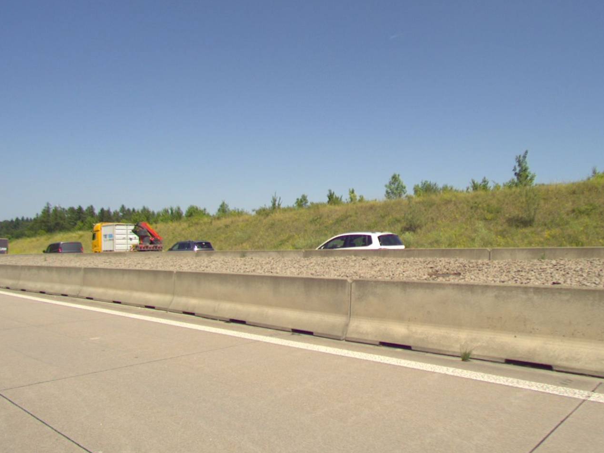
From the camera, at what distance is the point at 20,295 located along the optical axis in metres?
18.7

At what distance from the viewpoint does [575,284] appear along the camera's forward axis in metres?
6.91

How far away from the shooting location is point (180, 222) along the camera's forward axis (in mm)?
72027

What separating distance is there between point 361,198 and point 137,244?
22.9m

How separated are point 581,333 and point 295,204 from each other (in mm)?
56496

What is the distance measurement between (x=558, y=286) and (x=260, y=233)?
1836 inches

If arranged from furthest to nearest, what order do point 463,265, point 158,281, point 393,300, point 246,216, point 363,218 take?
point 246,216 > point 363,218 > point 158,281 > point 463,265 > point 393,300

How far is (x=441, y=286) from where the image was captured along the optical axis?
269 inches

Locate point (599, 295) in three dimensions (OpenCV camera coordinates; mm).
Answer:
(3527, 790, 5388)

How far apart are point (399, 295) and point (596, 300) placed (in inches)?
109

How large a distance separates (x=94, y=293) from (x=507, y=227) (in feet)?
88.1

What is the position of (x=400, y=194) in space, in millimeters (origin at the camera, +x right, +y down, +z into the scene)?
(9849, -3082, 47302)

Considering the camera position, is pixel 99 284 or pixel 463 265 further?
pixel 99 284

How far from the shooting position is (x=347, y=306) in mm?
8010

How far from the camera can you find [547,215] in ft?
102

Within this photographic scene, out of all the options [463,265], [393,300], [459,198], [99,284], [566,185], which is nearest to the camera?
[393,300]

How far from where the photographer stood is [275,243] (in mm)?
48800

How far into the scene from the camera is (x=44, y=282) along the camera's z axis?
18811 millimetres

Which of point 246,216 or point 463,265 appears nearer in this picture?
point 463,265

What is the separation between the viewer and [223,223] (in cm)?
6346

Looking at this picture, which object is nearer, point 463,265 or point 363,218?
point 463,265

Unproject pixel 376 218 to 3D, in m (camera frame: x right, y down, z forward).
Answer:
(6.83, -0.73, 43.04)

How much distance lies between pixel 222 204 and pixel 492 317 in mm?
65642
